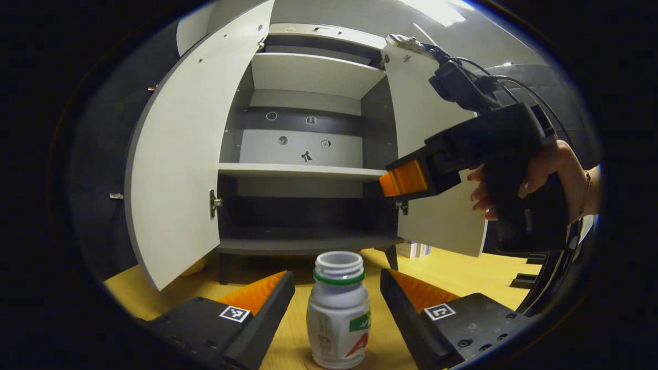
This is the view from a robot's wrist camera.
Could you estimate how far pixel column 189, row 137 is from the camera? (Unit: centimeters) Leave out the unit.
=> 20.0
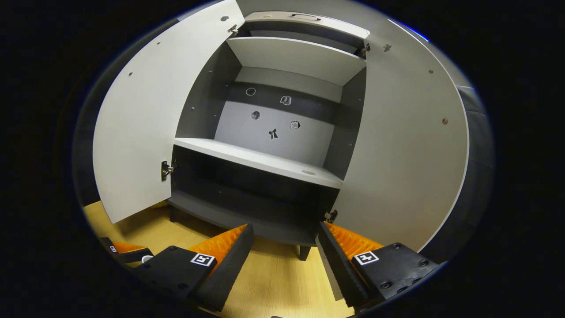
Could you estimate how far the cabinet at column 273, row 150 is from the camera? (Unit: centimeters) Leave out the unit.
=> 53.6
